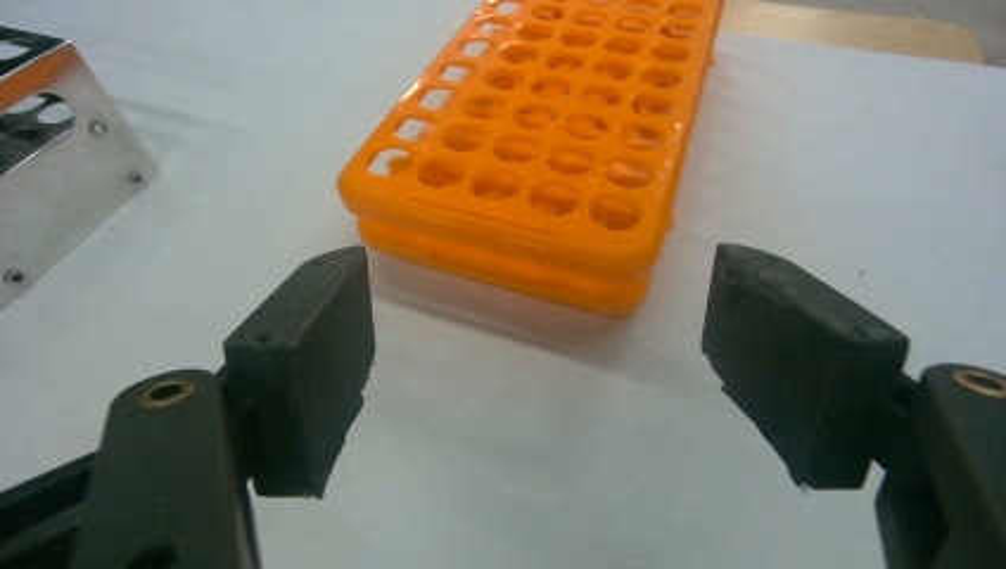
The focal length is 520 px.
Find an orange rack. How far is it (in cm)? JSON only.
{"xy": [508, 183], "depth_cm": 19.5}
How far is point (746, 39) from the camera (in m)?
0.34
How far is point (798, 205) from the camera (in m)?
0.25
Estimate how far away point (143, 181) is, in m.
0.27
